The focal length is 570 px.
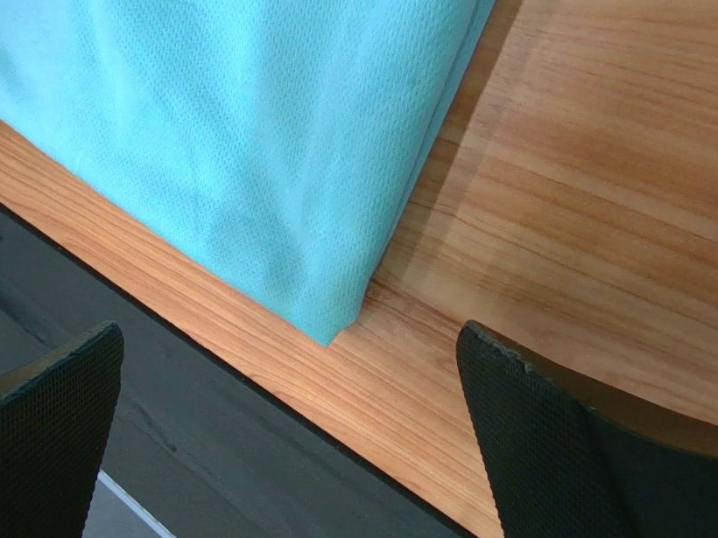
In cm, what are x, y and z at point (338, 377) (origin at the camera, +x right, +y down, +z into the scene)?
(-0.8, 3.7, 19.5)

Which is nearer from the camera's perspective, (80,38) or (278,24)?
(278,24)

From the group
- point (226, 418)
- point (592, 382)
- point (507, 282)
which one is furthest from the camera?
point (226, 418)

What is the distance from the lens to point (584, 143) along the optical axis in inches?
5.27

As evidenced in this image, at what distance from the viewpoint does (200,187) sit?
7.20 inches

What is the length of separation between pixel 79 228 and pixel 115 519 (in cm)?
17.2

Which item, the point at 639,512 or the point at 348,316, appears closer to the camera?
the point at 639,512

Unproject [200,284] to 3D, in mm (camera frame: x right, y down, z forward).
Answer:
(-61, 6, 214)

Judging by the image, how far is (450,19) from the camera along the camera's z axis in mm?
127

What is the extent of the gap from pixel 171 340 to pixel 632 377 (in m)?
0.169

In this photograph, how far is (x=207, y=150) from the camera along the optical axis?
0.579 ft

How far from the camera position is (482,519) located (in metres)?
0.185

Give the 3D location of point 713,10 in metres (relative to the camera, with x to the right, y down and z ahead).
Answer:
(0.068, -0.050, 0.115)

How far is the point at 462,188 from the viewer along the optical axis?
5.95 inches

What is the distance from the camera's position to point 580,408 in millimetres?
89

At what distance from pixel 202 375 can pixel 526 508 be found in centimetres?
15.3

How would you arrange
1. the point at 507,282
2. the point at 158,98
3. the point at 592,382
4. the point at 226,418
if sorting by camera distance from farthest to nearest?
the point at 226,418 > the point at 158,98 > the point at 507,282 > the point at 592,382

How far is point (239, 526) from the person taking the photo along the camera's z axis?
245mm

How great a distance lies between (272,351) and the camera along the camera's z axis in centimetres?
20.6

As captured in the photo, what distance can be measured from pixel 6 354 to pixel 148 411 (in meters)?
0.123

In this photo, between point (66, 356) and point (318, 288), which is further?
point (318, 288)

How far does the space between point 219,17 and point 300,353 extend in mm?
113

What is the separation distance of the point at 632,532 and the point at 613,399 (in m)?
0.024
